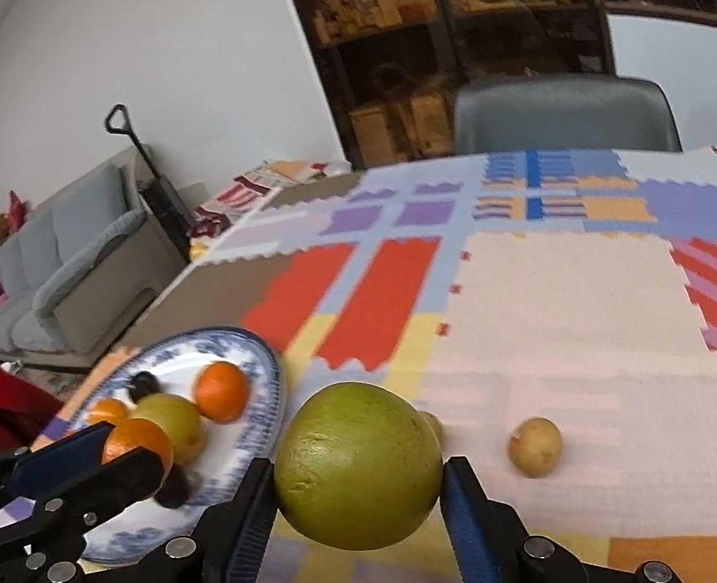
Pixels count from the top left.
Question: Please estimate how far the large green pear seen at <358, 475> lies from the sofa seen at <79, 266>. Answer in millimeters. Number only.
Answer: 1896

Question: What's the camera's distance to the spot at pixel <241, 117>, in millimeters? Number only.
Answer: 1663

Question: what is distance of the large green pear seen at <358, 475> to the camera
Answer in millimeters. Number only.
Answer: 90

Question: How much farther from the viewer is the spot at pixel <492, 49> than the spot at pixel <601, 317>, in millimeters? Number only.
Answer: 792

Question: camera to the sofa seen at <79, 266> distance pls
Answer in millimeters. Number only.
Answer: 1545

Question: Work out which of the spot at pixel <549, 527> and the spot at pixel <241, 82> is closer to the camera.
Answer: spot at pixel <549, 527>

